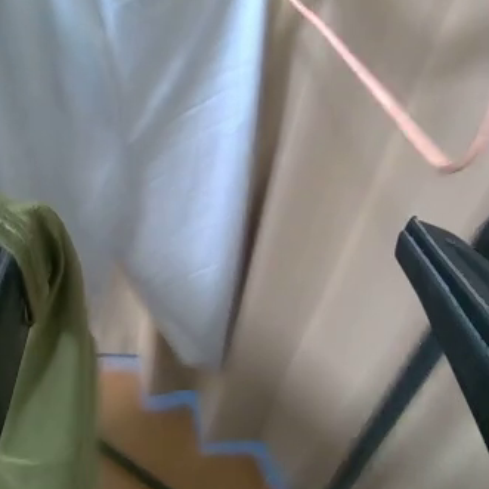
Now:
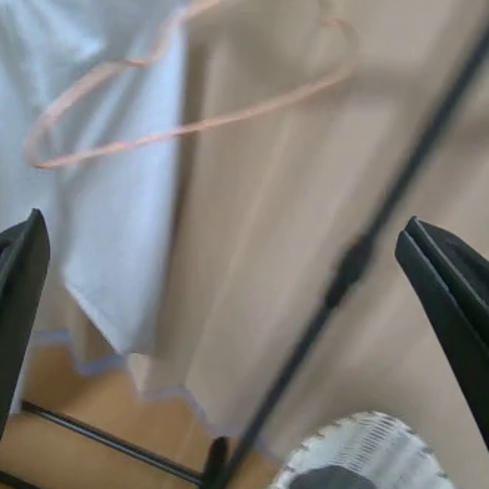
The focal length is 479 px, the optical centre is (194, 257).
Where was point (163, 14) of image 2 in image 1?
out of view
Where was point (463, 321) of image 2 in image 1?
on the gripper
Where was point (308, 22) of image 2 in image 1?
out of view
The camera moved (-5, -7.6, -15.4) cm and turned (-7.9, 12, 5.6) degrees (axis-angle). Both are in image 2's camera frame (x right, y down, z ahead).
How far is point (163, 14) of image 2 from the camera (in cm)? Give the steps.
Match in image 1: out of view, so can't triangulate
Depth by eye ~ 61.0 cm
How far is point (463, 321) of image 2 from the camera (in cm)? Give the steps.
Match in image 1: it moves with the camera, so can't triangulate
Depth by eye ~ 13.1 cm
